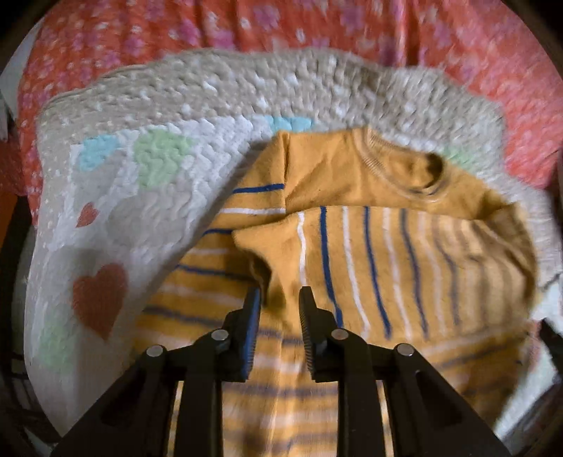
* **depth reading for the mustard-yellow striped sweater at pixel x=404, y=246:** 18.2 cm
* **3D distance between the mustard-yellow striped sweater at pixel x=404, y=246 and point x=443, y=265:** 5.3 cm
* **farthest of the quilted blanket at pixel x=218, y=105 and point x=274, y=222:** The quilted blanket at pixel x=218, y=105
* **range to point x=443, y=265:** 17.2 cm
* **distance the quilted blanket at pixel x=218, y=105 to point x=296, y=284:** 22.0 cm
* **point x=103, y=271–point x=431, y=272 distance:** 35.6 cm
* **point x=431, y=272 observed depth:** 17.1 cm
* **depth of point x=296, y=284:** 16.8 cm
